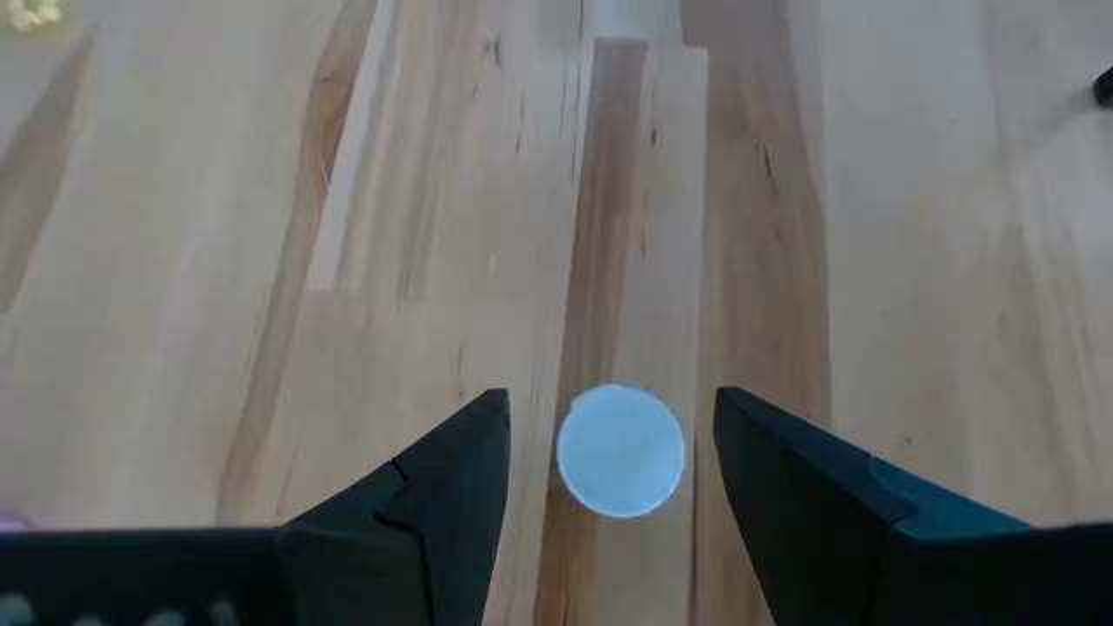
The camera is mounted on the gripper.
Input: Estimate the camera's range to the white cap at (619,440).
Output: 11.5 centimetres
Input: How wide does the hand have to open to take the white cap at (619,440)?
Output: 2.6 centimetres
